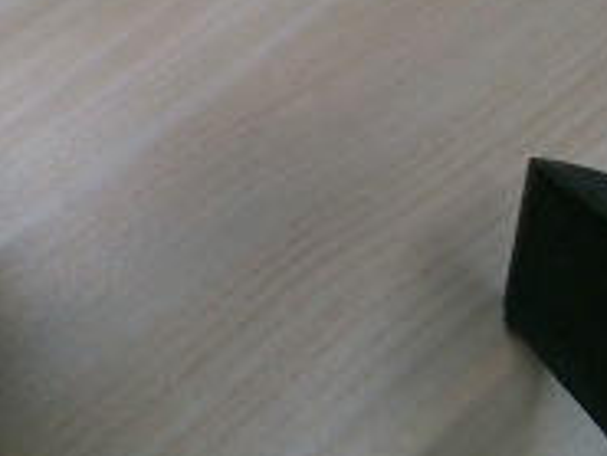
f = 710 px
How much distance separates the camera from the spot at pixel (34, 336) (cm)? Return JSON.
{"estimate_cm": 10.0}
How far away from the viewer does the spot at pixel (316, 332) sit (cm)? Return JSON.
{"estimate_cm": 10.8}
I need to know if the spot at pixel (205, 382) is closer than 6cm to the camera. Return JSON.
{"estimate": false}
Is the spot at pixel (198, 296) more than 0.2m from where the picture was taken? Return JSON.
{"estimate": false}
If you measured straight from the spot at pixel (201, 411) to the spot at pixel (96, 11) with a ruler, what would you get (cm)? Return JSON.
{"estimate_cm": 7.2}
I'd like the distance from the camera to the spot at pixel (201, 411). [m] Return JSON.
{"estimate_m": 0.101}
